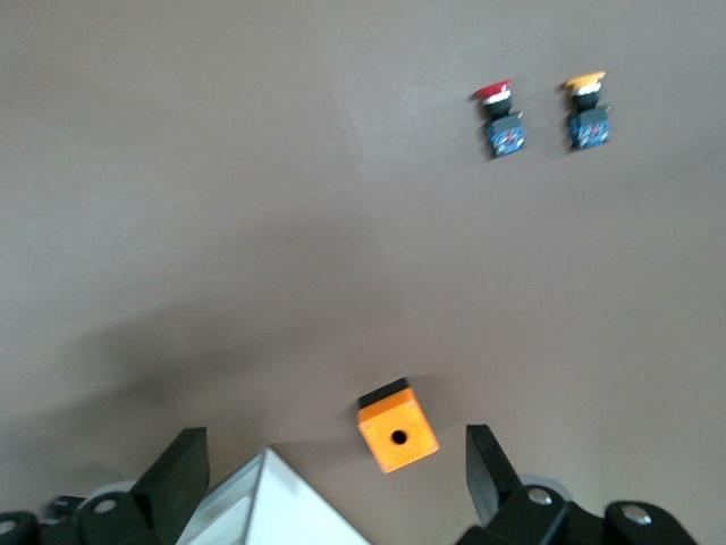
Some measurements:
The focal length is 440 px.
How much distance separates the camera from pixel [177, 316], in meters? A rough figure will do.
0.55 m
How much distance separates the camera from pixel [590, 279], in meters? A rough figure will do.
0.56 m
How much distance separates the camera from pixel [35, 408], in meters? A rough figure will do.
0.57 m
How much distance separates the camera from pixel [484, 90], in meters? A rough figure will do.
0.48 m
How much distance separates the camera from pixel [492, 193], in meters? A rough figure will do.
0.53 m
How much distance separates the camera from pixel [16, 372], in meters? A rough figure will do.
0.56 m
